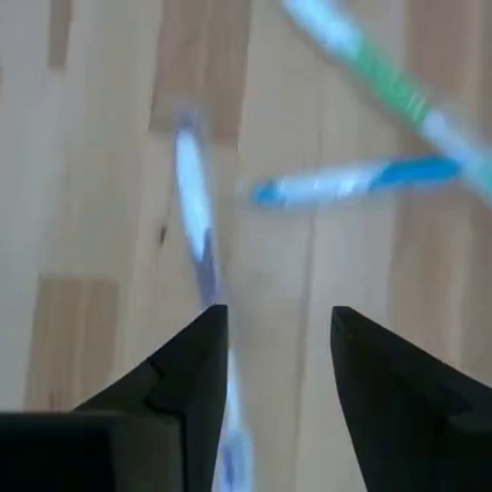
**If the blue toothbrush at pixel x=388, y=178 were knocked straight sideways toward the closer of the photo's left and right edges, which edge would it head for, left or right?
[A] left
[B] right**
[B]

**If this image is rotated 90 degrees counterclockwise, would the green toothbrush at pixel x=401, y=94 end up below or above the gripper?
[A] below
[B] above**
[B]

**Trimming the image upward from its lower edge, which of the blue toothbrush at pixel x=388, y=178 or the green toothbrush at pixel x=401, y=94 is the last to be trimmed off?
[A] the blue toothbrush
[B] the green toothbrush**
[B]

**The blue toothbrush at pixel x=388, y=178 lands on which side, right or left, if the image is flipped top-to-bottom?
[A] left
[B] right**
[B]

